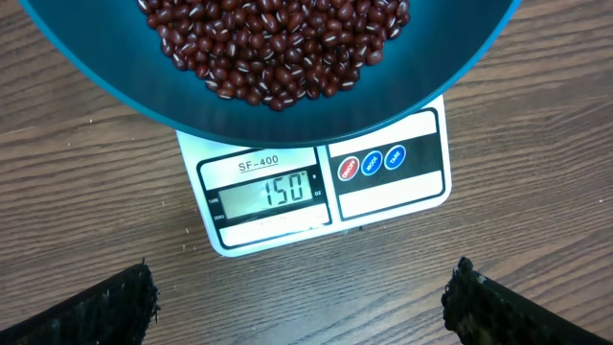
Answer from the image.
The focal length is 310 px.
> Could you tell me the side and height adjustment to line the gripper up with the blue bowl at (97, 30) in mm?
73 left and 70 up
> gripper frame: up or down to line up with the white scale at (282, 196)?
down
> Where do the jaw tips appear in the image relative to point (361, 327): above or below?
above
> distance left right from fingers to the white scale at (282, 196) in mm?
15 left
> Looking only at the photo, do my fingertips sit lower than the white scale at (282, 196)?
yes
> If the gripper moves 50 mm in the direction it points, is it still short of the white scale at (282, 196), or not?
yes
